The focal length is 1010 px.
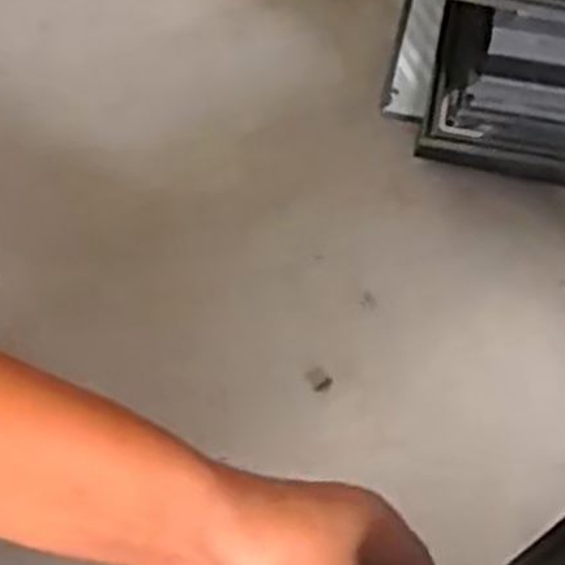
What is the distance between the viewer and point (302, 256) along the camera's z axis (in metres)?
0.583

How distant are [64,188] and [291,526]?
0.306 m

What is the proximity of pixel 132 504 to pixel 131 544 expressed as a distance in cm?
1.9

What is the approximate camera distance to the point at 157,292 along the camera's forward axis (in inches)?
22.76

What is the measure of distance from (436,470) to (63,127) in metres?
0.304

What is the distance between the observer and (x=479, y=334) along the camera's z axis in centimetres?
56.2

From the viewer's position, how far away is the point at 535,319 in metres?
0.565

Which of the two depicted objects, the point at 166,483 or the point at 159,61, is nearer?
the point at 166,483

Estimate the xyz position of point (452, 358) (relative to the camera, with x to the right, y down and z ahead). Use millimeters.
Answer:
(92, 41, 556)

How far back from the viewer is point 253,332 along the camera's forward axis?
56.5 cm

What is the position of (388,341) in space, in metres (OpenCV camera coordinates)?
(0.058, 0.032, 0.562)

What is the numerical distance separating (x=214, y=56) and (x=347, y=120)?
101 millimetres

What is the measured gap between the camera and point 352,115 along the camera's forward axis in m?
0.622

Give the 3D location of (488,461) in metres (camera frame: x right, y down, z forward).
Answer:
(0.106, 0.091, 0.528)

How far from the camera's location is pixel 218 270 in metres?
0.580

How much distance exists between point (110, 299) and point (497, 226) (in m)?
0.228

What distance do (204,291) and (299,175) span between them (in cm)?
9.4

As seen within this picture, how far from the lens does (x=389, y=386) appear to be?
550mm

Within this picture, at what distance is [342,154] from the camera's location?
24.16 inches
